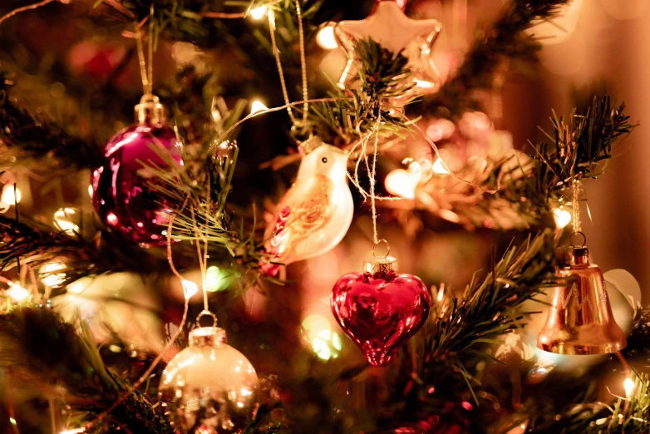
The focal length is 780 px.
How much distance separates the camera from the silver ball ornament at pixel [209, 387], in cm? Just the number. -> 34.0
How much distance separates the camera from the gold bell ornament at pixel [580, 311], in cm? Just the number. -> 39.7
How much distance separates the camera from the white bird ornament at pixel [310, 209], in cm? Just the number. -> 38.1
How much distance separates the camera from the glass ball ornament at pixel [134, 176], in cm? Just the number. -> 35.9
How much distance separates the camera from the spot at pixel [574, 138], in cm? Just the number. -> 36.0
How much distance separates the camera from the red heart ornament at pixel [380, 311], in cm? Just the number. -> 36.5
